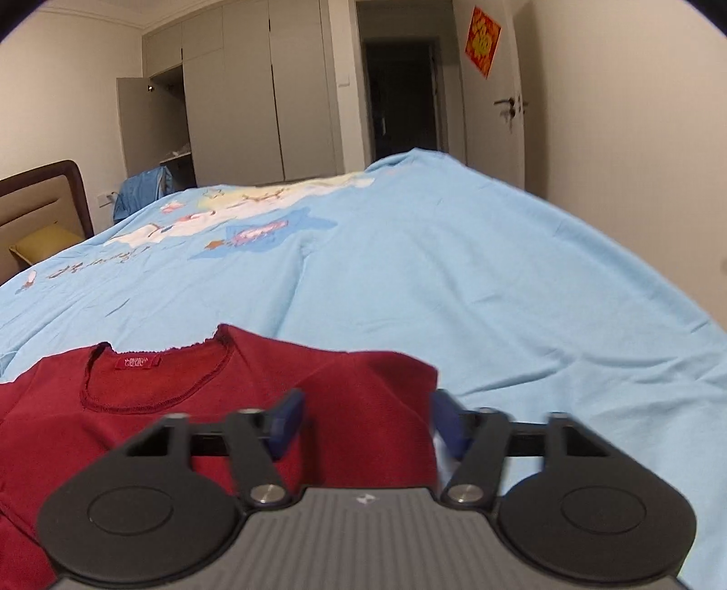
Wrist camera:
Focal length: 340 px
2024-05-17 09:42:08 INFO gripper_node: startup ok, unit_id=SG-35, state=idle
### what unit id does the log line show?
the unit id in the log is SG-35.

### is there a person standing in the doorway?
no, nobody's there

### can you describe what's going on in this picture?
it's a bedroom seen from a gripper camera, with a dark red garment lying on a bed covered in a light blue sheet with cartoon-like patterns. behind the bed there are tall grey cabinets, one with its door open, and a doorway with a red and gold decoration on its door. the black gripper parts show at the bottom of the frame.

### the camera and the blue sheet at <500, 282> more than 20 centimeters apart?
yep

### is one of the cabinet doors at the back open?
yes, the cabinet door on the left side is hanging open.

